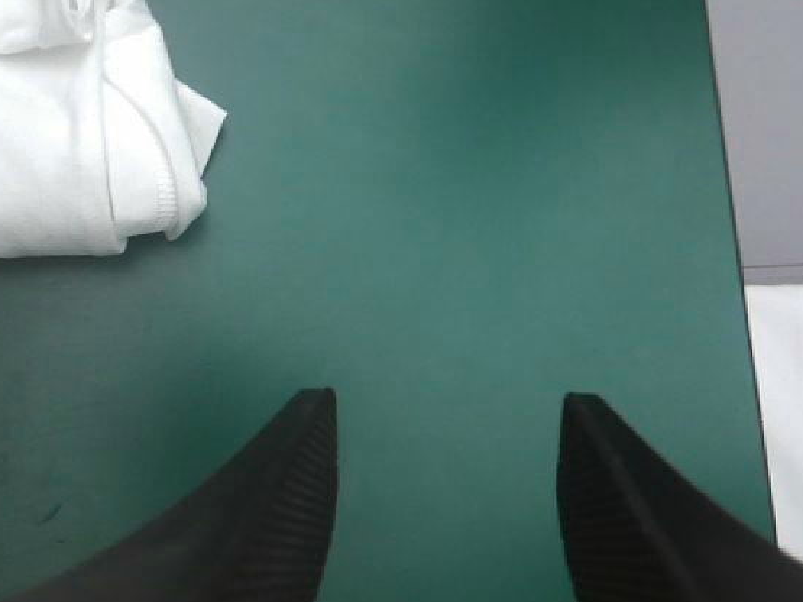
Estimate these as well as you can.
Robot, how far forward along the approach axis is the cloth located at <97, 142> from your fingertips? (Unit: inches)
5.6 in

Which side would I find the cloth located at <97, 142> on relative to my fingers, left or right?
left

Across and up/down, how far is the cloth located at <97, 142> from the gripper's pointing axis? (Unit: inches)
left 4.7 in and up 0.9 in

